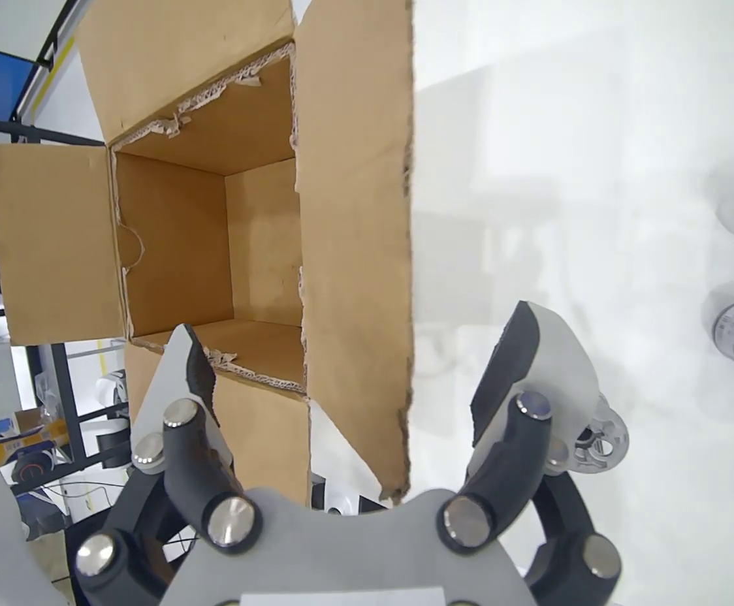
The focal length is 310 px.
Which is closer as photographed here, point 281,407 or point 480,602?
point 480,602

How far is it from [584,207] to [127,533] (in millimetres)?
315

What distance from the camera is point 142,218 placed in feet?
1.257

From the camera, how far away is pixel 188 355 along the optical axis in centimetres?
9.8

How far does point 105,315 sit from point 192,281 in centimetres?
11.0

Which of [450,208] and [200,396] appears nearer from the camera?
[200,396]

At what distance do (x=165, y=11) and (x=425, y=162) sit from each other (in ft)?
0.823

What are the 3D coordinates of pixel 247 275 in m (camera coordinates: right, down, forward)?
(-0.184, -0.037, 0.474)

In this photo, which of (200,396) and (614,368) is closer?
(200,396)

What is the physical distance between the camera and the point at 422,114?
30.6 cm

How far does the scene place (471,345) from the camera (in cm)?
31.5

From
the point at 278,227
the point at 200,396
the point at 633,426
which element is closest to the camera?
the point at 200,396

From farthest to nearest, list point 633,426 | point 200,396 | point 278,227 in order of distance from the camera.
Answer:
point 278,227, point 633,426, point 200,396

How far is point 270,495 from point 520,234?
27.8 centimetres

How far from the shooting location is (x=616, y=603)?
27.1 centimetres

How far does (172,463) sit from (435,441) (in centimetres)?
32.7

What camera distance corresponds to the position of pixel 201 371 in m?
0.100

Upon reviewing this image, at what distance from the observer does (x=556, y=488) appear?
7.6cm

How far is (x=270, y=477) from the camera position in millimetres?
232

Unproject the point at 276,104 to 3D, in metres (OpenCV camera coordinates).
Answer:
(-0.079, -0.169, 0.260)

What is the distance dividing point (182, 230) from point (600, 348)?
0.497 m

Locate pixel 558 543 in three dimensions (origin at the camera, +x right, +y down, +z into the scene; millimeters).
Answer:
(42, 53, 68)

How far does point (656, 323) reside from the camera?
0.232 metres
